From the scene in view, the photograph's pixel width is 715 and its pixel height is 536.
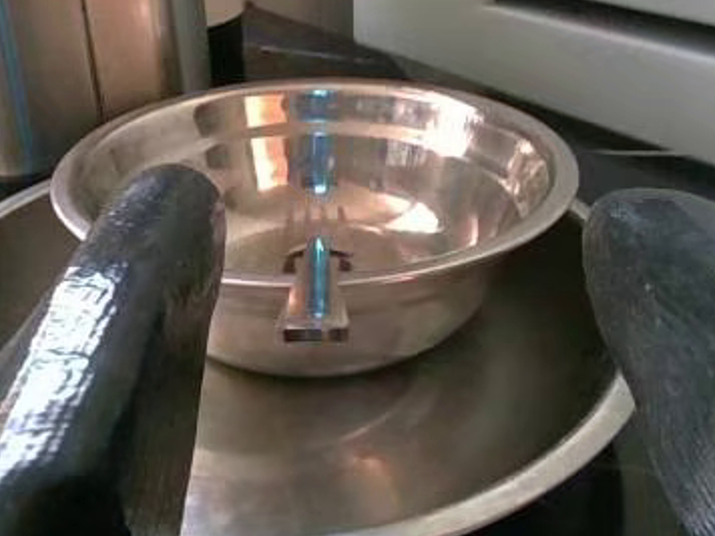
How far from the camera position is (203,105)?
0.290m

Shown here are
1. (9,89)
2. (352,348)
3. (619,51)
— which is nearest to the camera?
(352,348)

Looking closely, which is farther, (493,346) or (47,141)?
(47,141)

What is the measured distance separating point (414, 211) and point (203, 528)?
120 mm

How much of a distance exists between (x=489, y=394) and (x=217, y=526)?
0.075 metres

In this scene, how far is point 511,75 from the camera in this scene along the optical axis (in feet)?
1.600

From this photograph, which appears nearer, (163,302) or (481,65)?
(163,302)

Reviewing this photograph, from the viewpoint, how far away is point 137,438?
6.3 centimetres

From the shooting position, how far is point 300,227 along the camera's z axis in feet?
0.869

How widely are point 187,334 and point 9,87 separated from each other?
291 mm

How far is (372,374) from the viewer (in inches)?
8.84

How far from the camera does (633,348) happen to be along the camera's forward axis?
0.089 meters

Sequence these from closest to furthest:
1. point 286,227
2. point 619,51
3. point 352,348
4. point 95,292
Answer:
point 95,292 → point 352,348 → point 286,227 → point 619,51

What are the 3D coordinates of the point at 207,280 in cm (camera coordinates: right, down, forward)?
(-1.6, 0.1, 8.8)

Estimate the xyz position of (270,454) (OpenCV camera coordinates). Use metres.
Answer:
(-0.022, 0.046, 0.204)

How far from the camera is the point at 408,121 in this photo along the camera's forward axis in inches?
10.87

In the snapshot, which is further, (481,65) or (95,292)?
(481,65)

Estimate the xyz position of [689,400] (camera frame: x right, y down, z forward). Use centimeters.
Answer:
(3.1, 1.2, 7.8)

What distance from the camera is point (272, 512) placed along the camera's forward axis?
188mm

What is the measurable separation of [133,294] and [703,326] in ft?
0.167

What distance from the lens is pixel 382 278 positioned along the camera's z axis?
0.186 m

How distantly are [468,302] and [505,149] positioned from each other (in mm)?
56
